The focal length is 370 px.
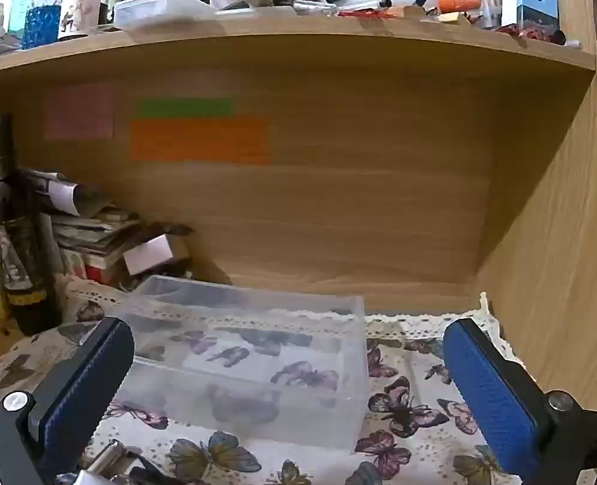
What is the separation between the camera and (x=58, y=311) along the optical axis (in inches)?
16.80

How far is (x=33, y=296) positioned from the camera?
378mm

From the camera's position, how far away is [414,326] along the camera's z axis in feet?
1.495

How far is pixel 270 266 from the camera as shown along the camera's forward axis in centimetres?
53.6

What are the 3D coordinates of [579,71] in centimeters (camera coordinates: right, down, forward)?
(25.1, -14.6, 22.8)

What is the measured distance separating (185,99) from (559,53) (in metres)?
0.447

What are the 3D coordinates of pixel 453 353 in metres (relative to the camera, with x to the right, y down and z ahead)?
(0.047, 0.034, 0.101)

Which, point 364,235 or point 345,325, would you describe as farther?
point 364,235

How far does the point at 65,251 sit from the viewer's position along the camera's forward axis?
42.5cm

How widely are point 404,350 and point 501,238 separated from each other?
18.9cm

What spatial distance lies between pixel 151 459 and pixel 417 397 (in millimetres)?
265

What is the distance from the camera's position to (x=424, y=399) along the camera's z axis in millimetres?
344

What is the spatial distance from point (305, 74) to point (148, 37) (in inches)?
9.51

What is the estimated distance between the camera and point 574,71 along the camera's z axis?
23.1cm

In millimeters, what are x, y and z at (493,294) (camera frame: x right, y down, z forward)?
(257, 71, 434)

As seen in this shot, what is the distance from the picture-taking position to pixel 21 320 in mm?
381

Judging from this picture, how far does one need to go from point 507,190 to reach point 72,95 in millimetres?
644

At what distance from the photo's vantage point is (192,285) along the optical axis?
42.7 centimetres

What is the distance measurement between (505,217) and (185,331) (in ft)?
1.418

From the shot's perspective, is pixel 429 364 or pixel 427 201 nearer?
pixel 429 364
